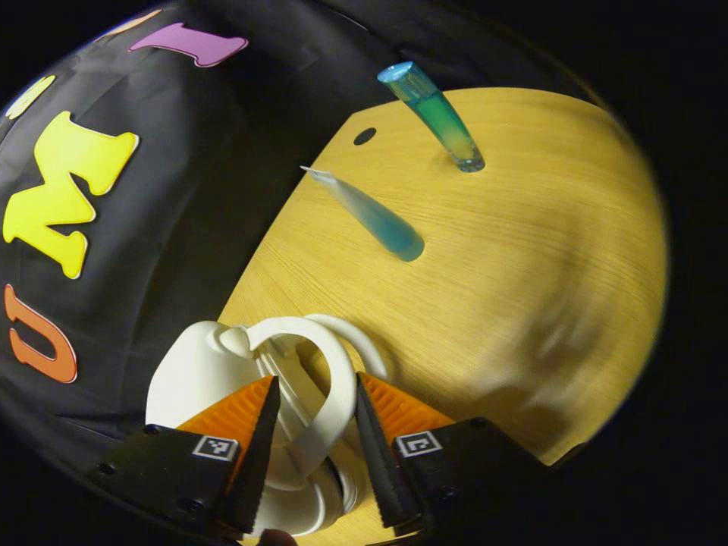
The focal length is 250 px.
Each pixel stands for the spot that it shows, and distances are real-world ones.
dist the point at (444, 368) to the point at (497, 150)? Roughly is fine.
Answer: 11 in
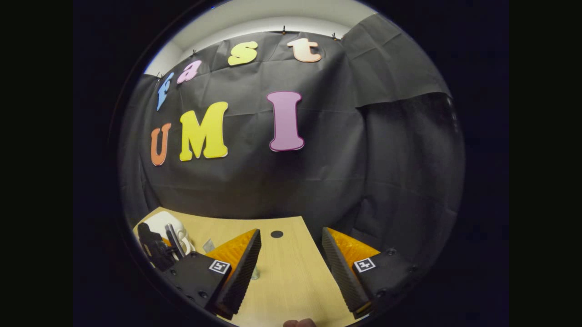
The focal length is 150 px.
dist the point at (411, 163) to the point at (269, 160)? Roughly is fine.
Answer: 28 in
